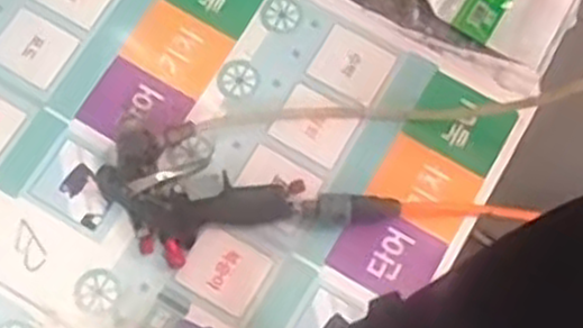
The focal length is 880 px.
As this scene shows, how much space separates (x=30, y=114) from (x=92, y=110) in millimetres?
55

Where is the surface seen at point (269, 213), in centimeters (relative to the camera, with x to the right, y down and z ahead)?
(-2.0, 4.4, 76.6)

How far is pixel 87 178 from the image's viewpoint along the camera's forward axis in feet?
2.535

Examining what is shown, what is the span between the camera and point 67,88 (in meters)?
0.793

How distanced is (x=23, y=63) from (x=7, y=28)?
40mm

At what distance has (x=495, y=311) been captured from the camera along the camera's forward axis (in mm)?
524

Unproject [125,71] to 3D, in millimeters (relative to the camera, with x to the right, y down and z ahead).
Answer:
(-154, -86, 811)

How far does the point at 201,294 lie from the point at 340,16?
30.0cm

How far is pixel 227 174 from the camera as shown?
78.2cm

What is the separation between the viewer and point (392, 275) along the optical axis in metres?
0.766

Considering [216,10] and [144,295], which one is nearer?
[144,295]

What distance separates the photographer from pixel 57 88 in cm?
79.2

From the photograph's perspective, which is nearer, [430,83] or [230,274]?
[230,274]

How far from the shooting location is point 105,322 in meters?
0.728

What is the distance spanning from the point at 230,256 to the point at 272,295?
0.161ft

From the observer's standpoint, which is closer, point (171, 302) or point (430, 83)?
point (171, 302)

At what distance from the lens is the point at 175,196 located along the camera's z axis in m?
0.754

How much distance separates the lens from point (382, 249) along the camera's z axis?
0.777m

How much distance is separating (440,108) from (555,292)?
0.342 metres

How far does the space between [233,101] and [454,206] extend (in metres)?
0.219

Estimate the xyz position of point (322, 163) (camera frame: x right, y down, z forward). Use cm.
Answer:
(2.8, 0.0, 79.7)
